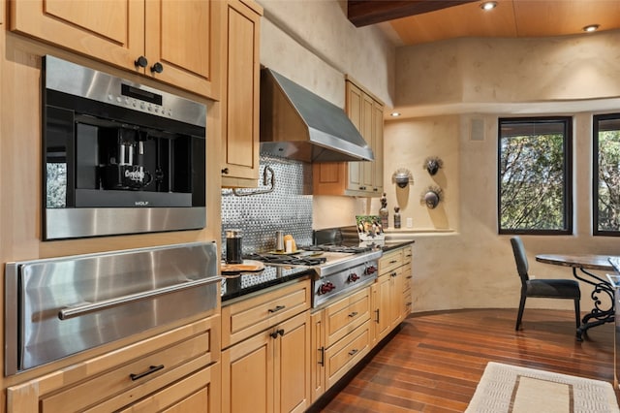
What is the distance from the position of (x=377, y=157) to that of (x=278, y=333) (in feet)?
9.68

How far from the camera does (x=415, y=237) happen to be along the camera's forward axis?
5195 millimetres

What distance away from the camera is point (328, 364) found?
2.59 m

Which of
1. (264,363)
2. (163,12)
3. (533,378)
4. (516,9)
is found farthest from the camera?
(516,9)

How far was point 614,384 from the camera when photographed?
288 cm

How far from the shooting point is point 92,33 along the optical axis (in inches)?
46.6

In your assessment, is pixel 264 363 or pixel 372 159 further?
pixel 372 159

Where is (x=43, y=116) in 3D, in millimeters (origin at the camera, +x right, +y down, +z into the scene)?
(-679, -228, 1064)

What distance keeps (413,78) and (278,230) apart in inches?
118

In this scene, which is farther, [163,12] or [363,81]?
[363,81]

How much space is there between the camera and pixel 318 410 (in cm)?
261

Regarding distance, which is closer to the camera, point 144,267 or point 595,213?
point 144,267

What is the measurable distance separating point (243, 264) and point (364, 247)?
1.38m

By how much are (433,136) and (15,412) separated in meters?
5.34

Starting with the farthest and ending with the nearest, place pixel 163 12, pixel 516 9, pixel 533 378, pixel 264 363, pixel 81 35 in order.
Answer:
pixel 516 9, pixel 533 378, pixel 264 363, pixel 163 12, pixel 81 35

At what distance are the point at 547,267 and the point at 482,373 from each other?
2790mm

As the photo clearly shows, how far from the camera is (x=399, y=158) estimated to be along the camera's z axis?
18.7 ft

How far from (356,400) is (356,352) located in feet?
1.14

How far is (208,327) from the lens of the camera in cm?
159

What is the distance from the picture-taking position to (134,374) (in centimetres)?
128

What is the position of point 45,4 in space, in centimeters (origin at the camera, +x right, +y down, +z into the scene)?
(-67, -51, 105)

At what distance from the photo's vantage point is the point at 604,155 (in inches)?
207

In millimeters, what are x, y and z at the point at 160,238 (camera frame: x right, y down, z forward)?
(-503, 109, 1406)
